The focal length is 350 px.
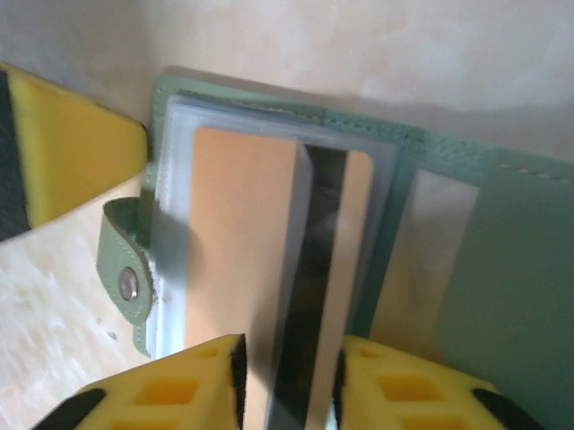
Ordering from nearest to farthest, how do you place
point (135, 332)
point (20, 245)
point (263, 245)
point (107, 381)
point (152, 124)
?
point (107, 381)
point (263, 245)
point (152, 124)
point (135, 332)
point (20, 245)

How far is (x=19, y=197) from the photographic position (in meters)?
0.081

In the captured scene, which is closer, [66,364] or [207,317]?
[207,317]

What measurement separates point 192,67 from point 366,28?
5.4cm

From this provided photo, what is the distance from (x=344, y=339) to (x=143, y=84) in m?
0.103

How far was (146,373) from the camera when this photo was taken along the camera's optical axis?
0.070 metres

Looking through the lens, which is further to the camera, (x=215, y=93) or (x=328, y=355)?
(x=215, y=93)

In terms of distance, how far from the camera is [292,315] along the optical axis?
8.8cm

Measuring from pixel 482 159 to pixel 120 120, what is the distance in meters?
0.097

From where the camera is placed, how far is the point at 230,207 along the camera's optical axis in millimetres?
97

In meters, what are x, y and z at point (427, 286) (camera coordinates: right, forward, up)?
(0.035, 0.088, -0.017)

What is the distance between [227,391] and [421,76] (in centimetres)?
8.2

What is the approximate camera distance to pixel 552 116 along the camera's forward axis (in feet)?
0.233

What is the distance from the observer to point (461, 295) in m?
0.084

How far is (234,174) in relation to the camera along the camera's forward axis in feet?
0.310

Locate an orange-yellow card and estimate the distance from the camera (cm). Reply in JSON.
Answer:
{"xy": [238, 252], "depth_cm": 9.8}

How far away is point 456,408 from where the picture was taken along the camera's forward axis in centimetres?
5.8

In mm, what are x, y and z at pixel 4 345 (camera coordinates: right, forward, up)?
(-166, 204, -74)
